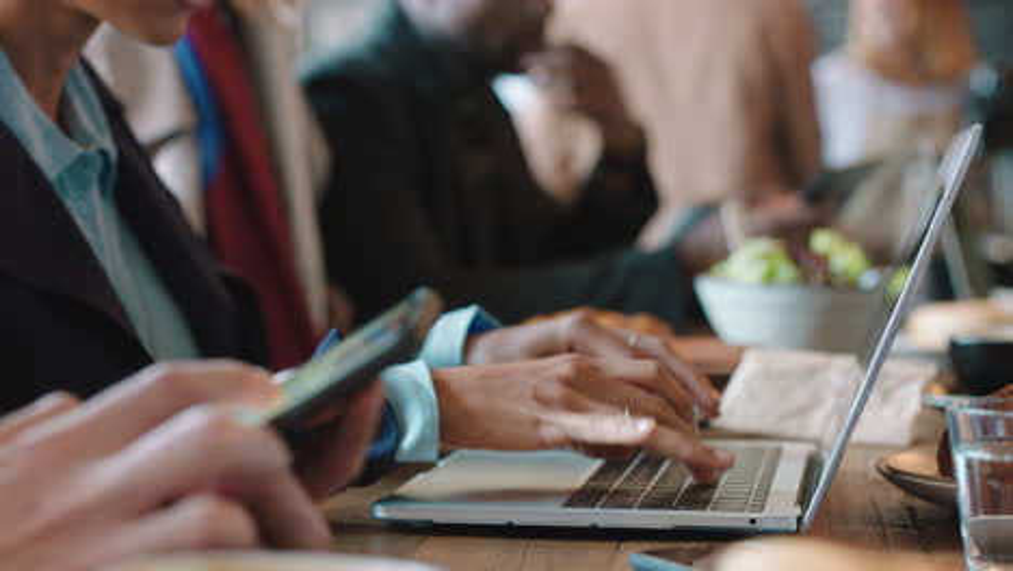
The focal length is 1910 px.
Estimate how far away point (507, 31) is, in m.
2.345
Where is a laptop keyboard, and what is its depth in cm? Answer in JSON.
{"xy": [680, 485], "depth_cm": 110.7}
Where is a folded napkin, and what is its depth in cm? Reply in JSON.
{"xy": [821, 396], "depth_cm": 136.1}
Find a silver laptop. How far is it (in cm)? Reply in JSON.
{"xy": [663, 481], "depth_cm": 112.2}
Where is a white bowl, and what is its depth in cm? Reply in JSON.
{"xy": [791, 314], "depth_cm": 167.1}
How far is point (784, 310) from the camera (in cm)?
167.3
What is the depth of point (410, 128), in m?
2.186
